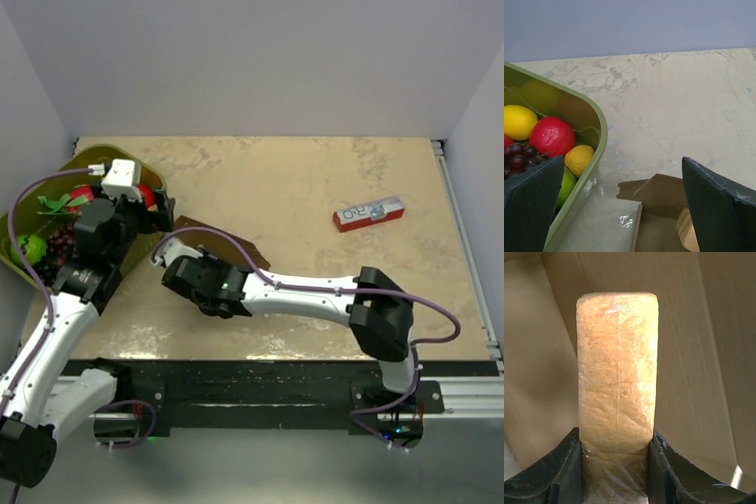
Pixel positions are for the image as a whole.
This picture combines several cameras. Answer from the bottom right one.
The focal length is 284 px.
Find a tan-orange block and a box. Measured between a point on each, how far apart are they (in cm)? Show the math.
Tan-orange block: at (616, 366), depth ≈ 11.5 cm
Box: at (504, 359), depth ≈ 22.5 cm
Gap in the image plane ≈ 9.2 cm
Depth gap = 22.5 - 11.5 = 11.0 cm
Distance = √(gap in the image plane² + depth gap²) = √(9.2² + 11.0²) = 14.3 cm
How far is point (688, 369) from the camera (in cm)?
17.0
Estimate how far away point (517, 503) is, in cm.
4.7
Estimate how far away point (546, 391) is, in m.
0.248
